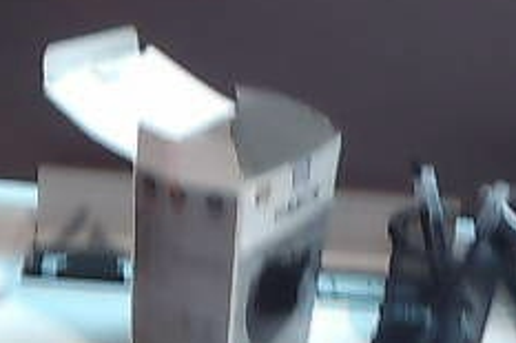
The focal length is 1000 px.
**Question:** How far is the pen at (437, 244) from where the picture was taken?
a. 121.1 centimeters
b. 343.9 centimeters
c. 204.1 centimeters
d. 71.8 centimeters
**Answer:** d

